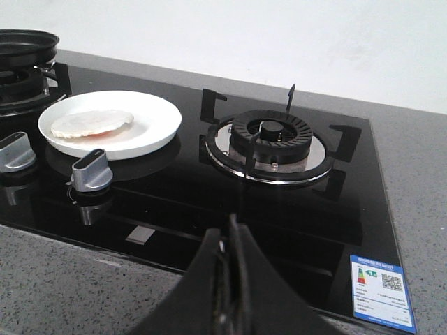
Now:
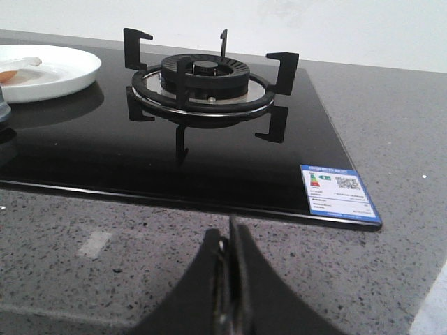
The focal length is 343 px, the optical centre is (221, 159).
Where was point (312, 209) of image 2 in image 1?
[355, 310]
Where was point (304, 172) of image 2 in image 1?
[353, 264]
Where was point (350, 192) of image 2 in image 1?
[392, 295]
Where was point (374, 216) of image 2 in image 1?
[411, 325]
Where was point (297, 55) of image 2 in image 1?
[359, 129]
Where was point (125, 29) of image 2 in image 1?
[204, 90]
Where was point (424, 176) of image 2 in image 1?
out of view
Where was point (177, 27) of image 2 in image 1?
[248, 64]
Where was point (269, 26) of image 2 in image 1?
[337, 68]
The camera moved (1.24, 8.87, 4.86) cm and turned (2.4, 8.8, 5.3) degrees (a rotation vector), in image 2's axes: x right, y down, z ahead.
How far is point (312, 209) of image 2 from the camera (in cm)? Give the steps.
Match in image 1: (355, 310)
Lens distortion: small
Corrected for the turn = (355, 310) rotated by (-2.4, -8.8, -5.3) degrees = (313, 309)
Disparity in y = 309 - 209 = 100 px
Pixels from centre = 309 - 159 = 150 px
Depth = (focal length * move down - pixels from centre * move ahead) / disparity = (343 * 8.87 - 150 * 4.86) / 100 = (3042.41 - 729) / 100 = 2313.41 / 100 = 23.1 cm
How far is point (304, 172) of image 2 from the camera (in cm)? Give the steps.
Match in image 1: (353, 264)
Lens distortion: small
Corrected for the turn = (353, 264) rotated by (-2.4, -8.8, -5.3) degrees = (306, 265)
Disparity in y = 265 - 172 = 93 px
Pixels from centre = 265 - 159 = 106 px
Depth = (focal length * move down - pixels from centre * move ahead) / disparity = (343 * 8.87 - 106 * 4.86) / 93 = (3042.41 - 515.16) / 93 = 2527.25 / 93 = 27.2 cm
